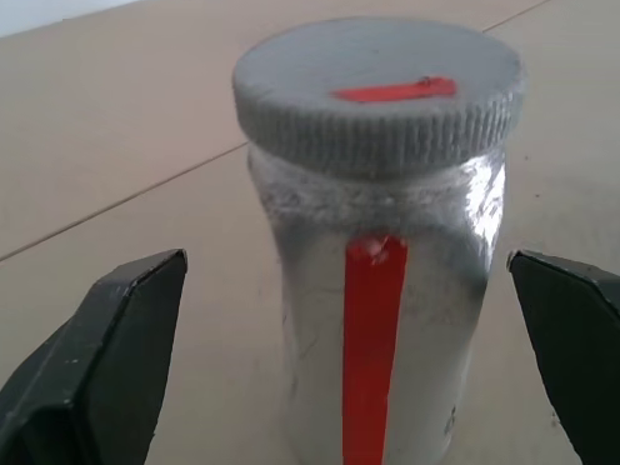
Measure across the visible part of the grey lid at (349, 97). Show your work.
True size ≈ 4.3 cm
Edges: (235, 97), (521, 97)
Size in pixels = 521 - 235 = 286 px
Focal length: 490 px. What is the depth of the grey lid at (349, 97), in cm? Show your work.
Distance from the camera = focal length * true size / size in pixels = 490 * 4.3 / 286 = 7.4 cm
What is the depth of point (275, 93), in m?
0.071
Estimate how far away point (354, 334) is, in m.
0.091
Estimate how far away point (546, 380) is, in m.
0.089
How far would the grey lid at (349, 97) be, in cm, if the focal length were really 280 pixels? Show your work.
Distance from the camera = focal length * true size / size in pixels = 280 * 4.3 / 286 = 4.2 cm
